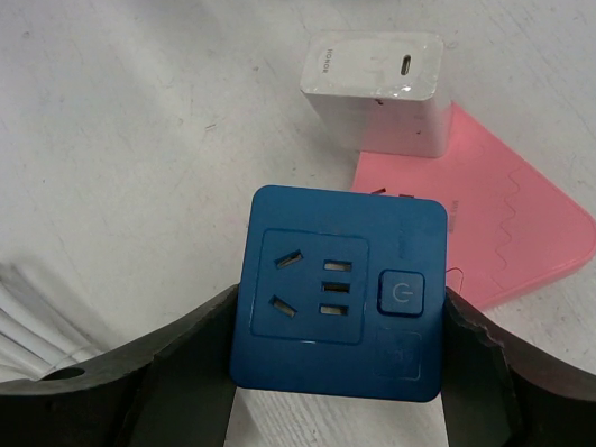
Which side edge of the image is the pink power strip not close to, right or left?
=> Left
With y pointing up, when moving the mouse from the blue plug adapter to the white charger, is the vertical offset positive or negative?
=> Positive
Advising a photographer using on-camera flash on two matching objects: which risks being underexposed, the pink power strip or the blue plug adapter?
=> The pink power strip
Treated as a south-up map, would the pink power strip lie to the south of the white charger?
=> No
If the white charger and the pink power strip were both pushed rightward across the camera's view, which of the pink power strip or the white charger would be in the lead?
=> The pink power strip
